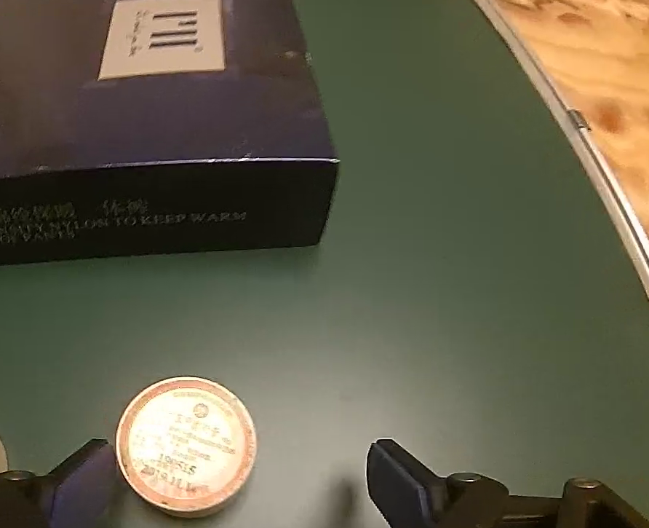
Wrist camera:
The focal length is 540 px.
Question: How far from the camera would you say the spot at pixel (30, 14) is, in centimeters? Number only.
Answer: 21.9

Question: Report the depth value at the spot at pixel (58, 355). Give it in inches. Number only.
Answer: 7.1

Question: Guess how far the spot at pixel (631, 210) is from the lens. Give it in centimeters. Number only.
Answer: 27.6

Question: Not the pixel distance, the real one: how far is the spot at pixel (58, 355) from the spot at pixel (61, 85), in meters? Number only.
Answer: 0.107

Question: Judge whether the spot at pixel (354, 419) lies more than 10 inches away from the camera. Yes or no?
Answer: No

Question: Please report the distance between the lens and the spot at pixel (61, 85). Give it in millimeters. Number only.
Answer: 190

